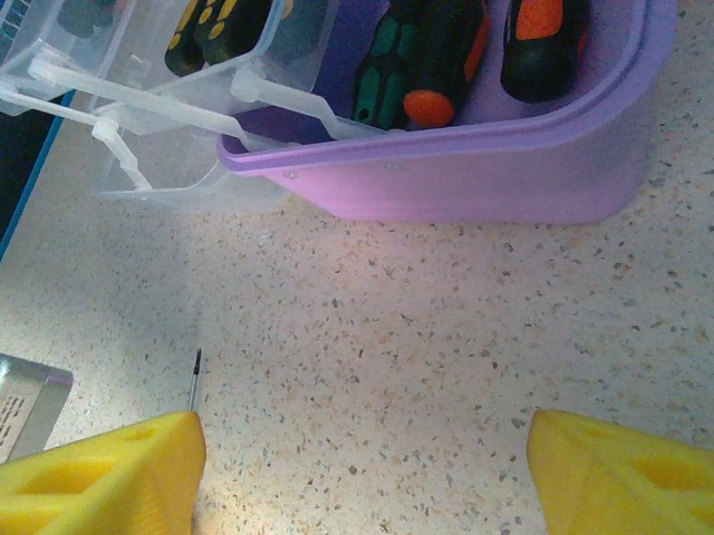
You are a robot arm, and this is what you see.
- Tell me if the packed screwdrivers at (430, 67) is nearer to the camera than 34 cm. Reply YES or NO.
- YES
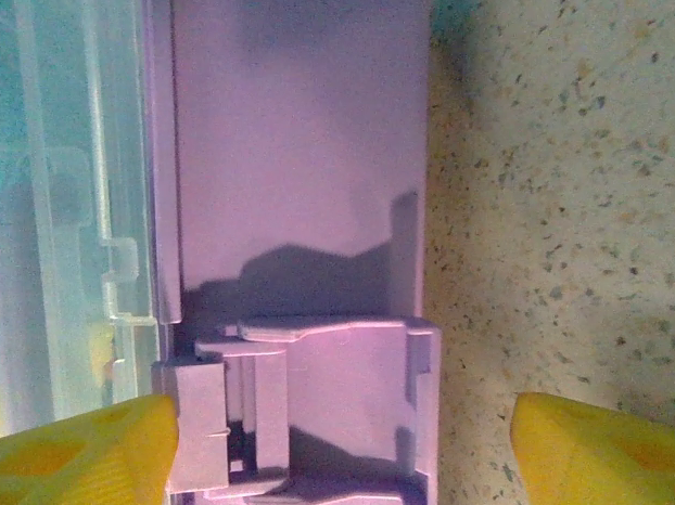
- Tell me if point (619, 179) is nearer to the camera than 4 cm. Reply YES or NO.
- NO
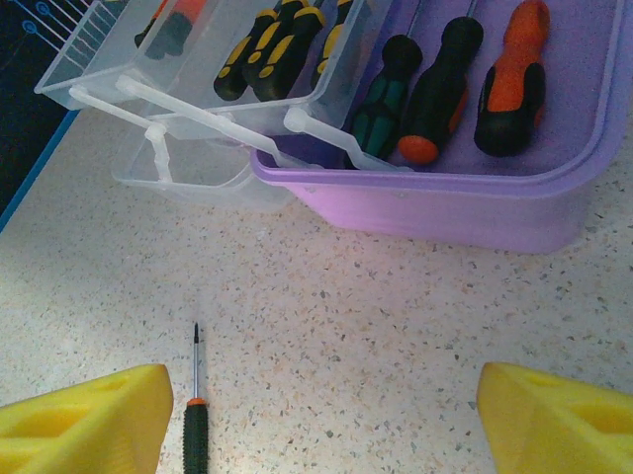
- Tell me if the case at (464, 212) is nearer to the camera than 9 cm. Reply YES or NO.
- NO
